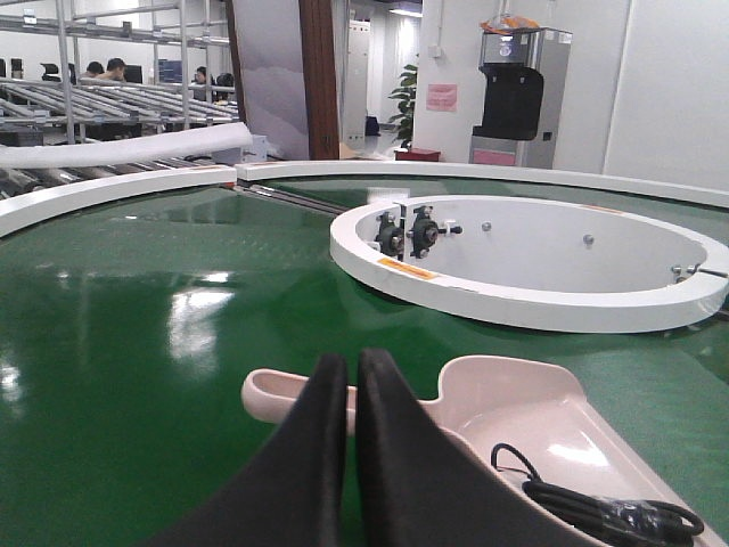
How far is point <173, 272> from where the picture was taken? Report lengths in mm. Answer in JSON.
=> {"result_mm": 740}
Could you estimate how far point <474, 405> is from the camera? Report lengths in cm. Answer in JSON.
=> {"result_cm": 43}
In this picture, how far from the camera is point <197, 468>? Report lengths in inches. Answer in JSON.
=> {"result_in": 15}
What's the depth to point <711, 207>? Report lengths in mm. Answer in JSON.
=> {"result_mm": 1390}
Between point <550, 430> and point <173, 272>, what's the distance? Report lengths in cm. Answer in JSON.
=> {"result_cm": 50}
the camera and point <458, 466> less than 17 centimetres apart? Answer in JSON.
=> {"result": true}
